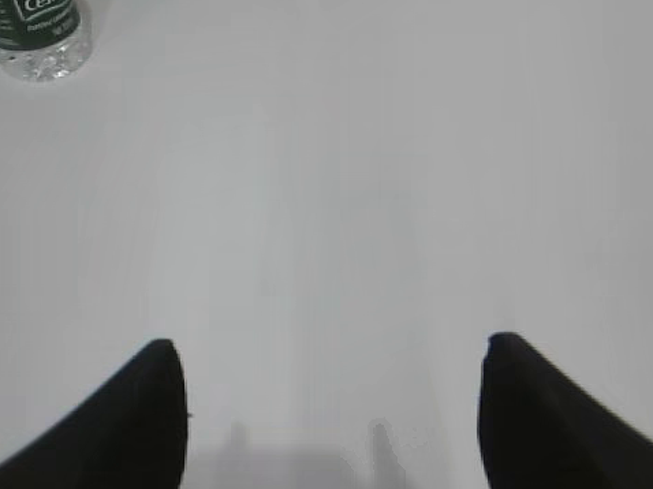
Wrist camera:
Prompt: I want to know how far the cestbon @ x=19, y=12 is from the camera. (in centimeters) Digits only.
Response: 38.2

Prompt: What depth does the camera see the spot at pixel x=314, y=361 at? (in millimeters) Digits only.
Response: 313

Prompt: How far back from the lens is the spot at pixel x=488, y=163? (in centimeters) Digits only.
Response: 38.3

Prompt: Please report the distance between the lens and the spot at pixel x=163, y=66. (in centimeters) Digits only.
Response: 43.2

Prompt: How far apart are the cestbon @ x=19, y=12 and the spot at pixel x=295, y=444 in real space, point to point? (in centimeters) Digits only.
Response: 28.2

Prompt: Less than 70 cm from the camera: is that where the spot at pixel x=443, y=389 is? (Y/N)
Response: Y

